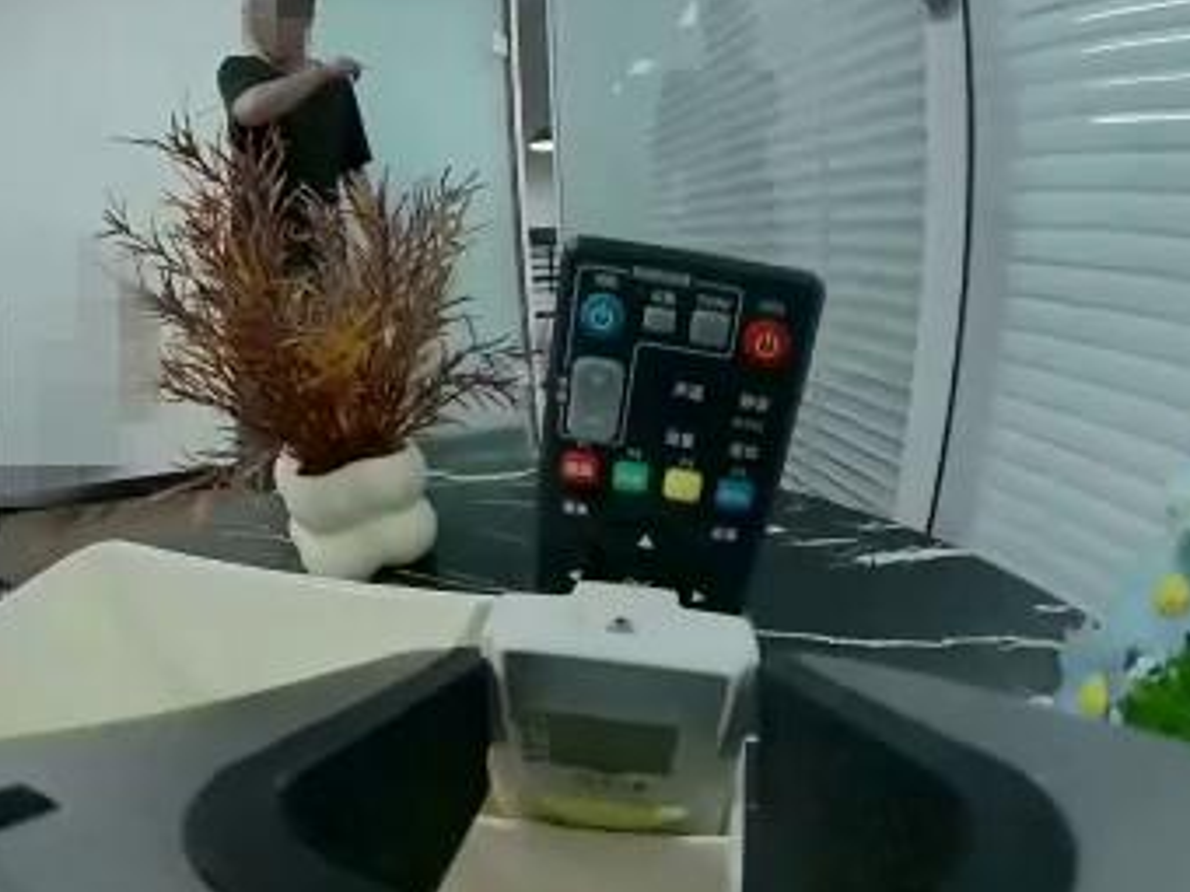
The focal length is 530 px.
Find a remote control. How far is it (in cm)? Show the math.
Location: (680, 351)
Opposite edges: (546, 411), (790, 440)
Apparent size = √((790 − 546)² + (440 − 411)²) = 246 px
Physical size ≈ 4.7 cm
Distance = focal length × physical size / apparent size = 530 × 4.7 / 246 = 10.1 cm
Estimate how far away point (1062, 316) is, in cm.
25.7
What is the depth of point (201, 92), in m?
1.576
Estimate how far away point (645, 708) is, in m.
0.084
